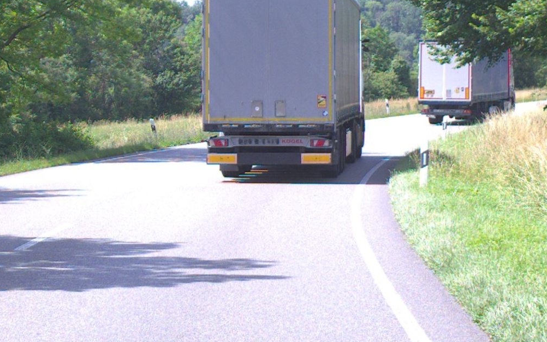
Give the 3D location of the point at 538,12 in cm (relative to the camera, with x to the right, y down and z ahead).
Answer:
(611, -363, 4328)

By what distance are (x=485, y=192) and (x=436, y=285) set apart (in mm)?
10735

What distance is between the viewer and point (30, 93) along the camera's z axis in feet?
188

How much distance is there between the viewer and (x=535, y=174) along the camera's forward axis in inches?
1207

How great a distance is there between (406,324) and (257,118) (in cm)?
2165

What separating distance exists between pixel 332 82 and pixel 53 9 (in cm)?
2208

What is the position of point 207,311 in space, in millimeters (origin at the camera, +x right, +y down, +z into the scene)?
(-491, 1040, 13929)

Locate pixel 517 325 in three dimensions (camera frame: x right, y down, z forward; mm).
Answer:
(1603, 1009, 12377)

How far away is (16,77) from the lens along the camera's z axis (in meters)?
51.1

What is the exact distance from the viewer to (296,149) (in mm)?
37706

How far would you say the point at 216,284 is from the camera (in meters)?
16.0

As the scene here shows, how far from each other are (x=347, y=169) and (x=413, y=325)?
23.7 meters

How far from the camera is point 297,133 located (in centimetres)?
3820

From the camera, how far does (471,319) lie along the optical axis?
1372cm

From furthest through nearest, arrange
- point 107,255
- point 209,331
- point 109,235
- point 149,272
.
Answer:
point 109,235
point 107,255
point 149,272
point 209,331

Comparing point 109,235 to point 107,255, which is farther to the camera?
point 109,235

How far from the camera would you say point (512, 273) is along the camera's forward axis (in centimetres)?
1560

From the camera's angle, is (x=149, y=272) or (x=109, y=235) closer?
(x=149, y=272)

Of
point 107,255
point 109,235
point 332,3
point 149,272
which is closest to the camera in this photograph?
point 149,272

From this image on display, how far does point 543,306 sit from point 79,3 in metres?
40.4

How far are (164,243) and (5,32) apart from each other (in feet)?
100

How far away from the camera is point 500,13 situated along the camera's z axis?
46.4 metres

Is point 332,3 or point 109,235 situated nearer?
point 109,235
